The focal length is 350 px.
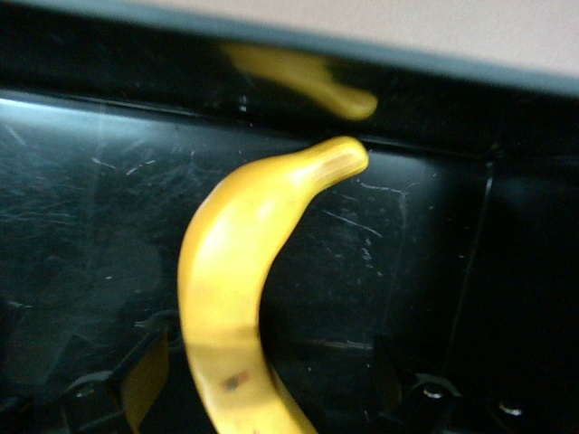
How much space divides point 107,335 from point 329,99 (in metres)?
0.160

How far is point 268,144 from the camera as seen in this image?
16.3cm

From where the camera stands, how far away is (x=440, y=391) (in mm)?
105

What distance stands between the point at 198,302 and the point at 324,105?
8.6cm

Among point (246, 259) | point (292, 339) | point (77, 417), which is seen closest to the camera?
point (77, 417)

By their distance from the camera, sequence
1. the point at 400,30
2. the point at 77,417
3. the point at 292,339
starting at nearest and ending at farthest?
the point at 77,417 → the point at 400,30 → the point at 292,339

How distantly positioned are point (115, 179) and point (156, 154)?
2.3 centimetres

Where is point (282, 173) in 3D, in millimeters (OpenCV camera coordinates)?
(-4, -18, 135)

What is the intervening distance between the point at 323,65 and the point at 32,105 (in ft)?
0.480

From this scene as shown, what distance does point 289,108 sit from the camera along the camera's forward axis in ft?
0.409

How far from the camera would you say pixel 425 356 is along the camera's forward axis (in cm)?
19.0

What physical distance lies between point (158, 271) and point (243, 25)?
0.136 meters

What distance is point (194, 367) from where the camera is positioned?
14.1 centimetres

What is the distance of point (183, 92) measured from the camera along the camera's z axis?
12.2 centimetres

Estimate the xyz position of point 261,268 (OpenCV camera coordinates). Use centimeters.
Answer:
(-1.2, 1.9, 13.8)

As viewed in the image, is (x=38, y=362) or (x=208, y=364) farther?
(x=38, y=362)

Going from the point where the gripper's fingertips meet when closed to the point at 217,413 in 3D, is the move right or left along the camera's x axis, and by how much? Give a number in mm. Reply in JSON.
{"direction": "left", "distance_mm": 21}

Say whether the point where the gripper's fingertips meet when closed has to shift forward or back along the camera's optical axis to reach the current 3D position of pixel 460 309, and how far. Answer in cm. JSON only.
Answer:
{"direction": "forward", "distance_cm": 2.1}

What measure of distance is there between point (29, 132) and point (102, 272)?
7.1 cm

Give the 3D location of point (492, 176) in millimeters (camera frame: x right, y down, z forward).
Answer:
(99, -22, 172)

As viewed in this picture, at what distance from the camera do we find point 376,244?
176 millimetres

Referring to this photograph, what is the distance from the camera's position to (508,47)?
16.3cm

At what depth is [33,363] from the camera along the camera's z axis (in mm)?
178

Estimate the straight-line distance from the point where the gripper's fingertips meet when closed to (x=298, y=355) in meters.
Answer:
0.025

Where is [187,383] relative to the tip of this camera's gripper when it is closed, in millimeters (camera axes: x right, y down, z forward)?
(-45, 24, 20)

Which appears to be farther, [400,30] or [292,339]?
[292,339]

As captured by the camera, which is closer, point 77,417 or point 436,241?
point 77,417
